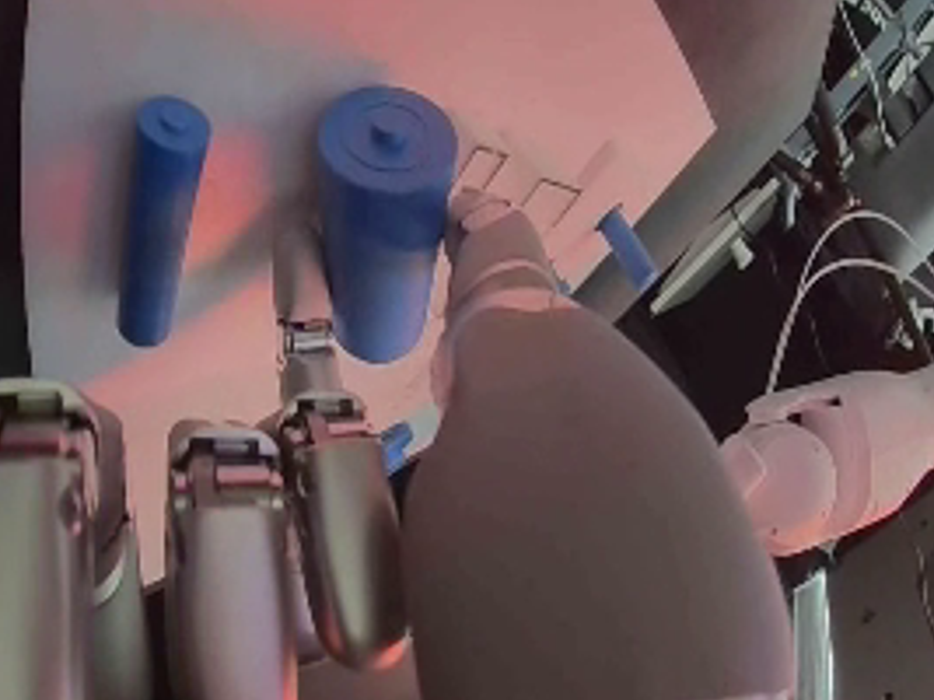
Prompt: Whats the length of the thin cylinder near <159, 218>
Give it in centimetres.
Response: 4.8 centimetres.

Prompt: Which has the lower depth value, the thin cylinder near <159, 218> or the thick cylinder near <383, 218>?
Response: The thin cylinder.

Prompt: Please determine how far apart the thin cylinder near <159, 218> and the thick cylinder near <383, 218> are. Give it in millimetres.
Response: 50 millimetres.

